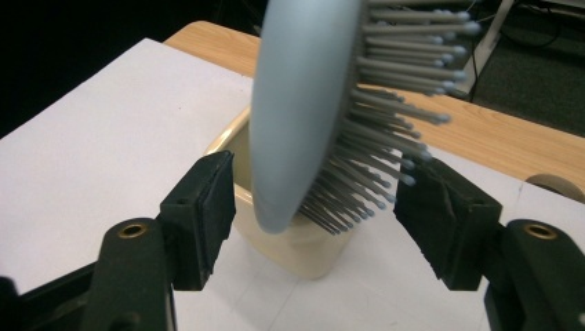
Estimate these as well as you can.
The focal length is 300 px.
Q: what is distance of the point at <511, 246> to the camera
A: It's about 66 millimetres away.
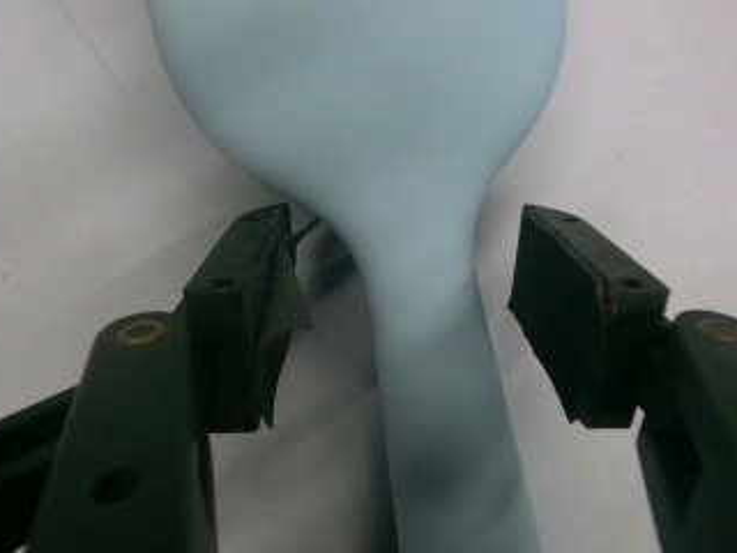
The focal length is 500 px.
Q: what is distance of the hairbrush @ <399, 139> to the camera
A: It's about 83 millimetres away.
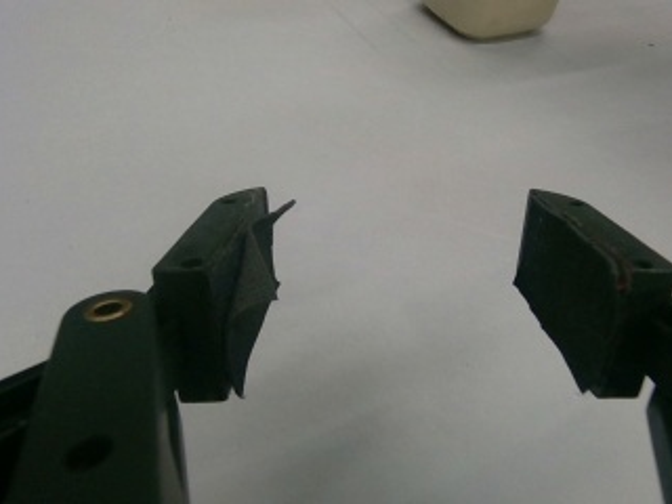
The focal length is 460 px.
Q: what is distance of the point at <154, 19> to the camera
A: It's about 294 millimetres away.
